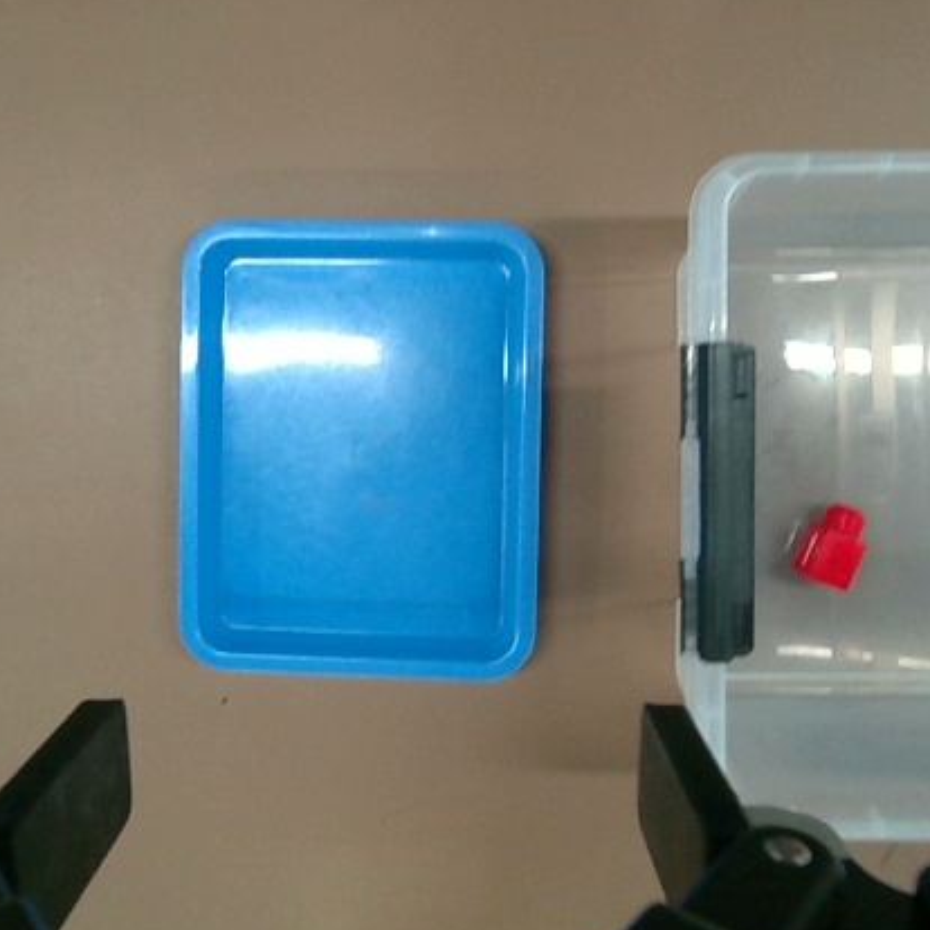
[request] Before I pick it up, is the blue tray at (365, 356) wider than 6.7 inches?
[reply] yes
